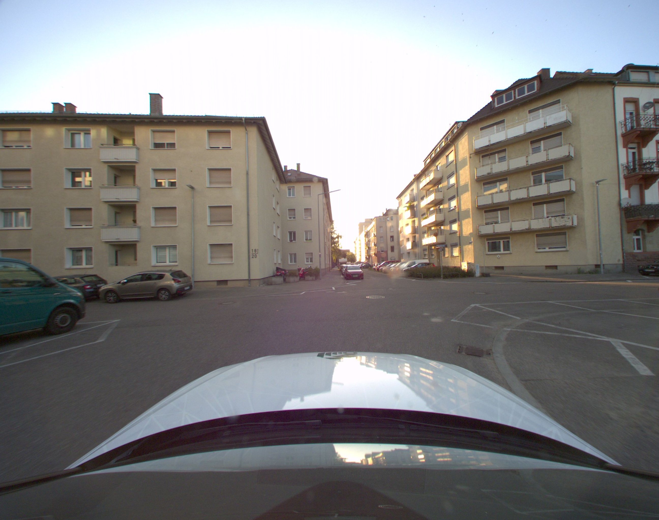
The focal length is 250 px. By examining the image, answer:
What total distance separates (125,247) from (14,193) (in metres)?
7.45

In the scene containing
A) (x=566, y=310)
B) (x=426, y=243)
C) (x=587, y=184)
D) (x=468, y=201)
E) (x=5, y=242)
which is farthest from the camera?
(x=426, y=243)

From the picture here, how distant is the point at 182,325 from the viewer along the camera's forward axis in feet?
21.2

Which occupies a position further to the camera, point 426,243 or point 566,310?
point 426,243

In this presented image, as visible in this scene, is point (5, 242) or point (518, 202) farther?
point (518, 202)

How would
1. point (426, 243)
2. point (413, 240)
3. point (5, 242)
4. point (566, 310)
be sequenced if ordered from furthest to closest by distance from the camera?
point (413, 240) → point (426, 243) → point (5, 242) → point (566, 310)

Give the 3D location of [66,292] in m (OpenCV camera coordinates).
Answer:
(-6.91, 0.87, 6.36)

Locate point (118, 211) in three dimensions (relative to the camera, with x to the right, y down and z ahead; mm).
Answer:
(-15999, -3439, 18286)

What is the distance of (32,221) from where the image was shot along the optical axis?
55.9ft

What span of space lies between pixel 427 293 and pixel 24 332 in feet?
42.9

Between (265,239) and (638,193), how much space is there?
3121 cm

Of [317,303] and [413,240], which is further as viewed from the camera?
[413,240]

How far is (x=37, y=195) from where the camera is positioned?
17.0 m

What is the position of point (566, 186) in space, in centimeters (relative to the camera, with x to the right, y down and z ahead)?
(1873, -573, 1985)

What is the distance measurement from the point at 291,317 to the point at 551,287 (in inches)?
534

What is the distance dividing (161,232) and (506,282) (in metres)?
24.5

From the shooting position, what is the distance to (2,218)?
17071 mm

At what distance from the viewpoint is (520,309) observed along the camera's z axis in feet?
24.5

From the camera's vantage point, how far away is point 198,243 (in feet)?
57.8

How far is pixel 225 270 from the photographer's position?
58.1 feet

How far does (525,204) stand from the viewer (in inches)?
889

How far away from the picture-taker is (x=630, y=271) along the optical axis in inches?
786

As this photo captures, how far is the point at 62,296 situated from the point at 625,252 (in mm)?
33592
